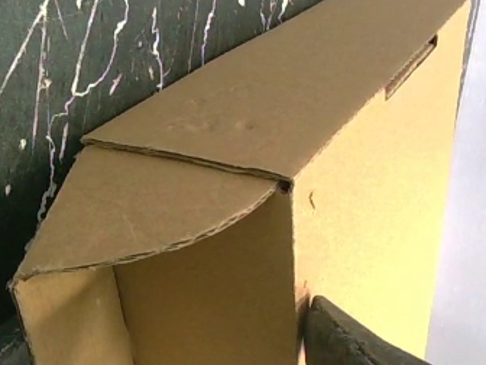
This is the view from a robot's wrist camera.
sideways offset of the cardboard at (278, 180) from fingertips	Right: 20 mm
